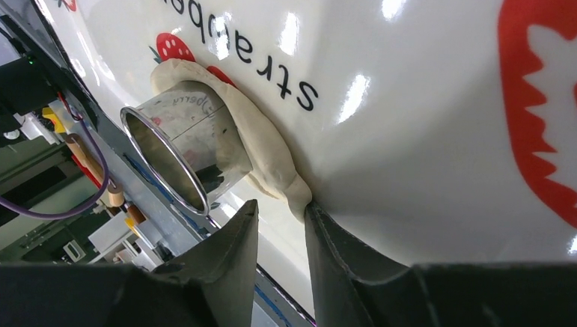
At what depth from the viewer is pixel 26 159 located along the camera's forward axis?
442.6 centimetres

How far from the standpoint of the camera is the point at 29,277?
33mm

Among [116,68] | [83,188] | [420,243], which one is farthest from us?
[83,188]

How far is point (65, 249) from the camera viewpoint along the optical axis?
393.9cm

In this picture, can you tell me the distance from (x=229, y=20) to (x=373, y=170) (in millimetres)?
70

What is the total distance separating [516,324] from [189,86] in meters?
0.139

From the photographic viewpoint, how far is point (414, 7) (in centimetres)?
6.6

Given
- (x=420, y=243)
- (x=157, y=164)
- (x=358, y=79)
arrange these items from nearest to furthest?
(x=358, y=79)
(x=420, y=243)
(x=157, y=164)

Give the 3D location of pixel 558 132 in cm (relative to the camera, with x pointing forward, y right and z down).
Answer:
(6.1, 5.1, -0.6)

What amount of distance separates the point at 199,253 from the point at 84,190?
5325 millimetres

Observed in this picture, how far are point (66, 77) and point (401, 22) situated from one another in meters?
0.452

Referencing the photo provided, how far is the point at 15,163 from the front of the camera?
4.343m

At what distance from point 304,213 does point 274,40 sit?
0.071 metres

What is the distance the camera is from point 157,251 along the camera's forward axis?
84.8 centimetres

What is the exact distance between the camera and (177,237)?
0.544m

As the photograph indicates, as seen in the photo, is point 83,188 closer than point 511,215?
No

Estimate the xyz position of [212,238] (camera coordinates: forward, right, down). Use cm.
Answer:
(9.7, -2.3, 2.3)

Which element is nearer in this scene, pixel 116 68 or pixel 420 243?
pixel 420 243

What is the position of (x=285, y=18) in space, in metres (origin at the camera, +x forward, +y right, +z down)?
(0.092, -0.001, -0.041)

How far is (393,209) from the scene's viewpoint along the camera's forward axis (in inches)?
4.29

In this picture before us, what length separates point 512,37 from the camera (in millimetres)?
57

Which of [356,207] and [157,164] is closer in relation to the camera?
[356,207]

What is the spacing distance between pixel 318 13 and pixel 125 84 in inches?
7.98
